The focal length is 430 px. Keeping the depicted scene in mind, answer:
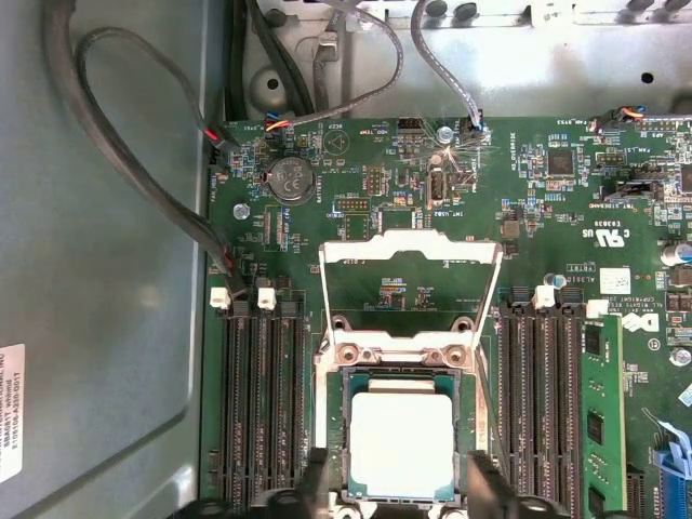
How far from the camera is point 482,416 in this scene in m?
0.186

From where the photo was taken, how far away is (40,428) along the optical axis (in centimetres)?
10.4

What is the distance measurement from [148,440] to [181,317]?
49 millimetres

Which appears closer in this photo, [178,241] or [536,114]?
[178,241]

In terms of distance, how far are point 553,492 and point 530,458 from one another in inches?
0.67

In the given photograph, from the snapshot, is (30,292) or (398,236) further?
(398,236)

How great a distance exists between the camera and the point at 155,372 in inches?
6.23

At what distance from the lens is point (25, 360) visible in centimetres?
10.0

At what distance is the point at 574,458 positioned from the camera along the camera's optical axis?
0.591 ft

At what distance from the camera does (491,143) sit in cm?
19.2

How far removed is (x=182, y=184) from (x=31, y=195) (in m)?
0.077

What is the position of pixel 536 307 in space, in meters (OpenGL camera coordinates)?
(0.079, -0.017, -0.177)

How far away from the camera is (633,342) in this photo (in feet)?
0.609

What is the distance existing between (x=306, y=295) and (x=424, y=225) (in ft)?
0.201

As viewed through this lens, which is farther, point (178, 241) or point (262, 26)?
point (262, 26)

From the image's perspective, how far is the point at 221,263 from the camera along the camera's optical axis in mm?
159

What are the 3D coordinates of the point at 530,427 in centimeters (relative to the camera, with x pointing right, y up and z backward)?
(7.9, -7.0, -18.3)
